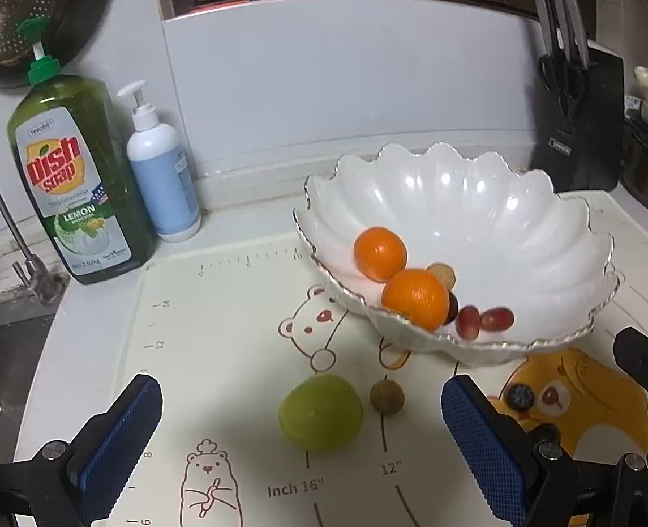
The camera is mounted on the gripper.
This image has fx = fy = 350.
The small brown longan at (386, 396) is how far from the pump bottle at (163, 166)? roughly 296 mm
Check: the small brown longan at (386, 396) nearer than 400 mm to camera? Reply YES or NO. YES
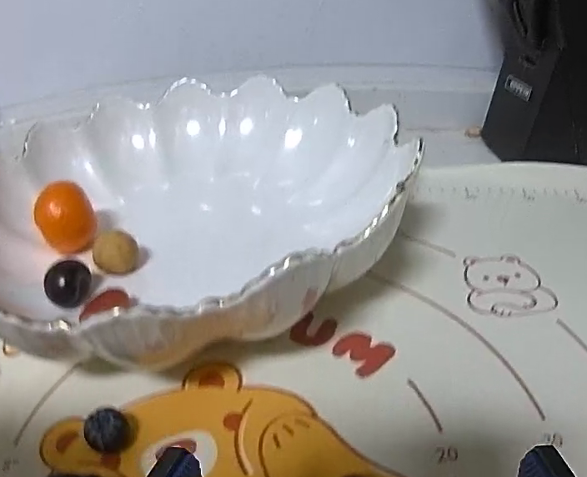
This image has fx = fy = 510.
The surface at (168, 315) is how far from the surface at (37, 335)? roughly 59 mm
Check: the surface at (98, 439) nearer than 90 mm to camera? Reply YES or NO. NO
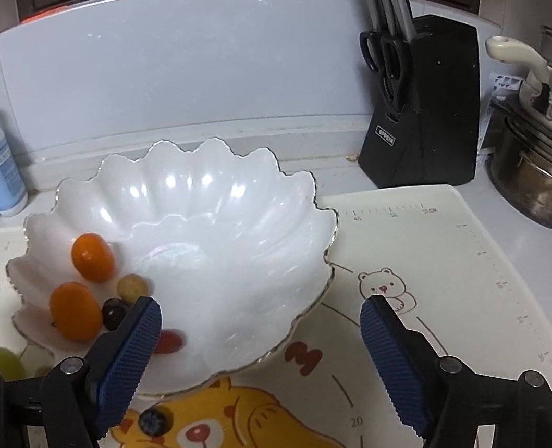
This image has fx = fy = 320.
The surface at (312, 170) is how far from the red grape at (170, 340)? roughly 303 mm
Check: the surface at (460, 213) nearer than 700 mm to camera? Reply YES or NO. YES
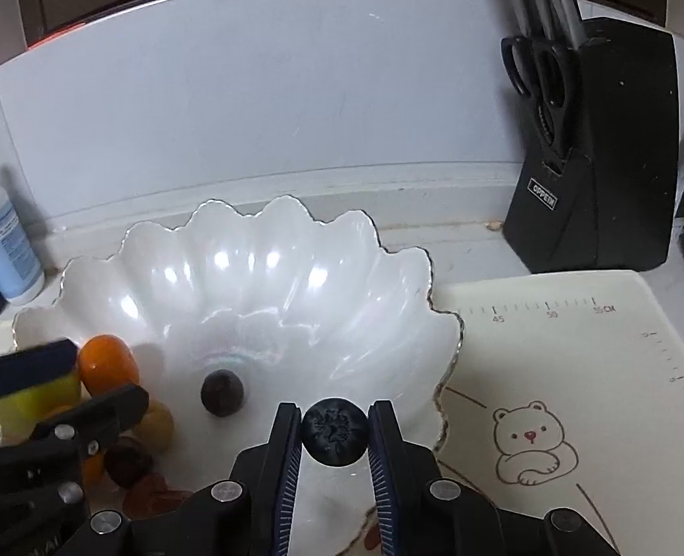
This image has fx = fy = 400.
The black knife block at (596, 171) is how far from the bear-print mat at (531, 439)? roughly 199 mm
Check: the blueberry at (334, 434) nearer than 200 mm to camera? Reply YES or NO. YES
